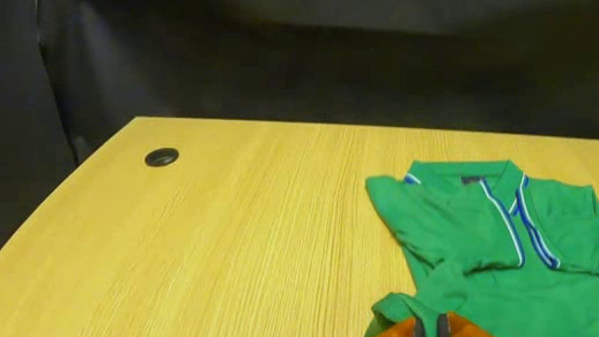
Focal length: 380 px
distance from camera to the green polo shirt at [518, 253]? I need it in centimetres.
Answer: About 30.7cm
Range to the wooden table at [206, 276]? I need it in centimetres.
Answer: About 36.4cm
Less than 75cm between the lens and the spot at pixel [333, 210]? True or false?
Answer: True
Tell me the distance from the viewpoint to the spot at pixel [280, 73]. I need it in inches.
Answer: About 24.4in
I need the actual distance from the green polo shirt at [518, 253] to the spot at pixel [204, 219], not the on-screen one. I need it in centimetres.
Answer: About 36.0cm
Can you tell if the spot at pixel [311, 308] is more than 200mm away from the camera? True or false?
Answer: True
